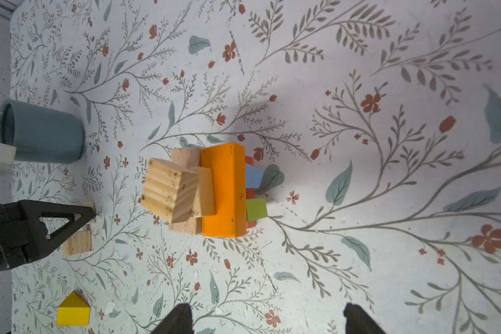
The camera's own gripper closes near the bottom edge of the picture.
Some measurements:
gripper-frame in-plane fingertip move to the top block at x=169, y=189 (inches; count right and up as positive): [-2.2, 1.3]
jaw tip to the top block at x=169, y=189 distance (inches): 3.3
